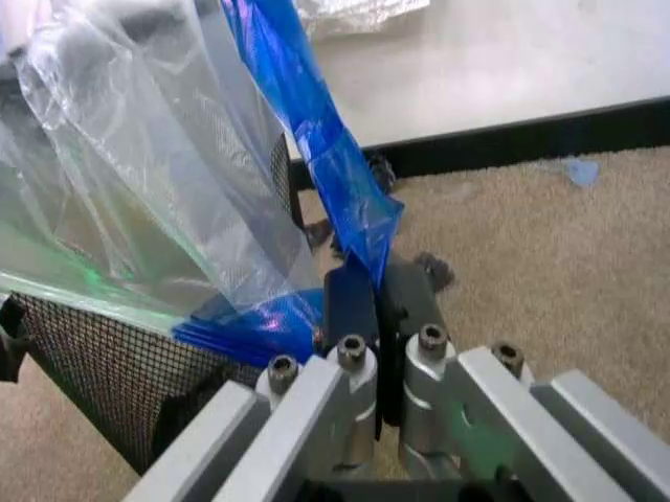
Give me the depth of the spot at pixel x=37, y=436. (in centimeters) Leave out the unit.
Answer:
41.6
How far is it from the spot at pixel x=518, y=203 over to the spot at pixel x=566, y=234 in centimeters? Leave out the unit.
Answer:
7.4
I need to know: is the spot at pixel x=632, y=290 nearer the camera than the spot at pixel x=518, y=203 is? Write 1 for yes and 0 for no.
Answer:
1
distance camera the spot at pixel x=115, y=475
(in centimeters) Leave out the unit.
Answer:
35.2
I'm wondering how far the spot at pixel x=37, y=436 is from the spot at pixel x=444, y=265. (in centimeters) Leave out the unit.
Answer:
53.4
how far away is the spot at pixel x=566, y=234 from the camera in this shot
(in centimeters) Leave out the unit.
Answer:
40.6
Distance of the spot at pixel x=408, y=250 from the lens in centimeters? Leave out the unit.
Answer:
46.6
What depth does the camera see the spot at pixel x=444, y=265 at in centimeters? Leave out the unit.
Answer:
42.5
